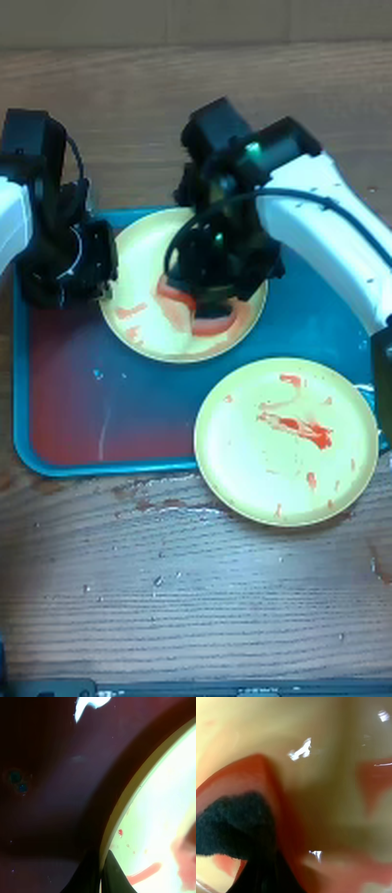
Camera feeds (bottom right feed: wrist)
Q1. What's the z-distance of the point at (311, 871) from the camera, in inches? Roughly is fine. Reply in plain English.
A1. The camera sees the point at (311, 871) at a depth of 4 inches.

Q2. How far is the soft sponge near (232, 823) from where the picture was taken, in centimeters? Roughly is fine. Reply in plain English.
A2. Looking through the camera, the soft sponge near (232, 823) is about 9 centimeters away.

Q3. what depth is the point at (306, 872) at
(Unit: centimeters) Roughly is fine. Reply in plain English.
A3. The range from the camera to the point at (306, 872) is 10 centimeters.

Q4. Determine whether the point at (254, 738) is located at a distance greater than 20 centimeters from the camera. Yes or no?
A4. No.

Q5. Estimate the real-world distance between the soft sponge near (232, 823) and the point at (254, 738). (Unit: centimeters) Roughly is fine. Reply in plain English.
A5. From the soft sponge near (232, 823) to the point at (254, 738) it is 4 centimeters.

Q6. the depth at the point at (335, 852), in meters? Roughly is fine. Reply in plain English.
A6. Measured from the camera, the point at (335, 852) is 0.10 meters away.

